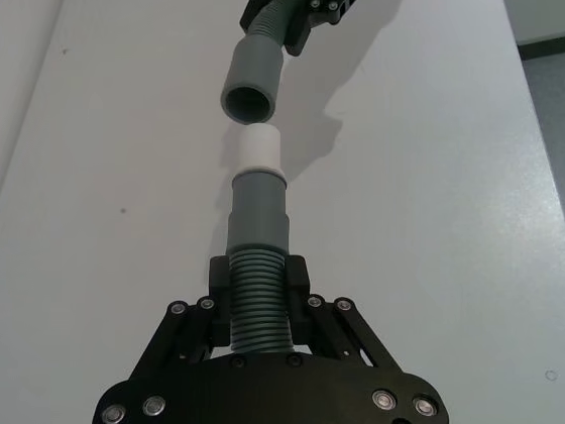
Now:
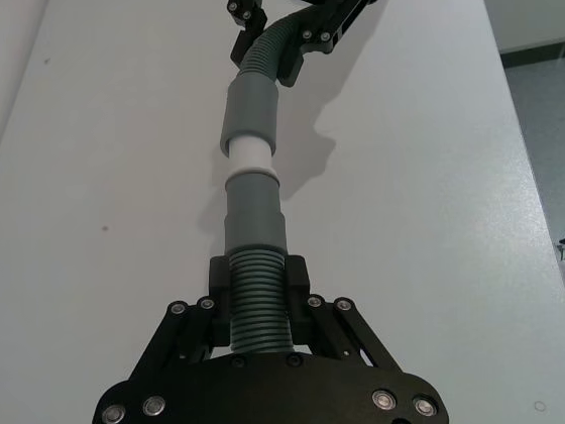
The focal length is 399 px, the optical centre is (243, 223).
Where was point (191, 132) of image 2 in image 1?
[201, 114]
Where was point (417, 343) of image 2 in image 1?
[423, 327]
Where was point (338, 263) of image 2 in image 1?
[346, 247]
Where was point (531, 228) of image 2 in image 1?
[543, 215]
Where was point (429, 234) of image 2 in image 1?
[439, 219]
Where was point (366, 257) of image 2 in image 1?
[374, 241]
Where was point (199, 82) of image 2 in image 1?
[210, 64]
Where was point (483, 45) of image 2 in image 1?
[501, 31]
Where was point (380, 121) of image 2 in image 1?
[393, 106]
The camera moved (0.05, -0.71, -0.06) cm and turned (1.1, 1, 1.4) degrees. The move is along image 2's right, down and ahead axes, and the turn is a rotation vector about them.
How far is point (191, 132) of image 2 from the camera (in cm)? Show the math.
In image 1: (201, 114)
Lens distortion: small
Without the rotation = (201, 114) rotated by (-1.1, -1, -1.4) degrees = (192, 123)
Disparity in y = 123 - 132 = -9 px, too small to triangulate
Estimated depth ≈ 31.7 cm
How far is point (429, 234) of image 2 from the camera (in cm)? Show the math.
In image 1: (439, 219)
Lens distortion: small
Without the rotation = (439, 219) rotated by (-1.1, -1, -1.4) degrees = (430, 222)
Disparity in y = 222 - 234 = -12 px
Pixels from centre = 222 - 223 = -1 px
Depth = (focal length × move down - pixels from centre × move ahead) / disparity = (399 × (-0.71) - (-1) × (-0.06)) / (-12) = (-283.29 - 0.06) / (-12) = -283.35 / (-12) = 23.6 cm
